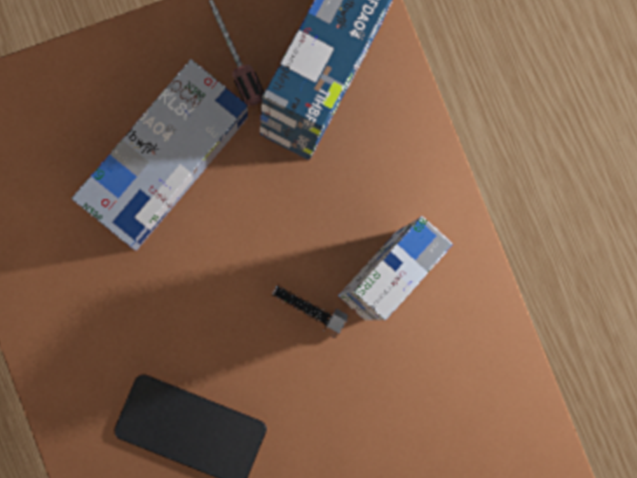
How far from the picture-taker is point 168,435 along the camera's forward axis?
3.787 ft

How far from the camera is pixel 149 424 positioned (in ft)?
3.785

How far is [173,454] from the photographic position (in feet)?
3.783

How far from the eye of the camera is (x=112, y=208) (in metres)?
1.107

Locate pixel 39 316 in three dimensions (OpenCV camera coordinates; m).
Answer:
(-0.291, 0.081, 1.162)

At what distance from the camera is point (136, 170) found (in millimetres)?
1112

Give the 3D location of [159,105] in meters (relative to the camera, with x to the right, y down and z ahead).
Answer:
(-0.160, -0.134, 1.118)

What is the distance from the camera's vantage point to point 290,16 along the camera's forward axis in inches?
47.38

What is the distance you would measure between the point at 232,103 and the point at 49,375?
1.117 feet

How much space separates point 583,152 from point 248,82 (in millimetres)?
973

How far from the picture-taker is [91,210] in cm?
110.6

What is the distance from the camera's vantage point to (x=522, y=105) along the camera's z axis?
1.974 meters

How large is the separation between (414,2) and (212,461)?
3.560 feet

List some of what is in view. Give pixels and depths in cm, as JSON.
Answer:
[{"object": "box", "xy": [328, 47], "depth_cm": 99.2}, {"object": "bolt", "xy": [315, 313], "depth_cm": 116.4}, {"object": "phone", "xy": [191, 430], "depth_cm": 115.6}]
